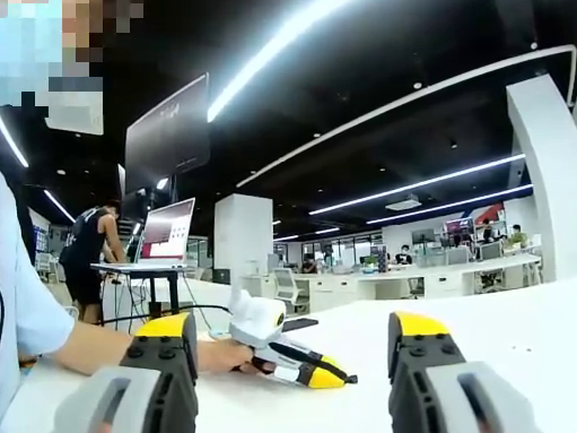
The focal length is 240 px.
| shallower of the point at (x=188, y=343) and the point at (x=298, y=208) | The point at (x=188, y=343). |
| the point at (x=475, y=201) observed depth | 4.65 metres. |
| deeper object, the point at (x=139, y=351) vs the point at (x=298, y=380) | The point at (x=298, y=380). |
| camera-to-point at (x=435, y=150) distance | 3.70 metres. |
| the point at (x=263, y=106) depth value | 2.88 metres. |
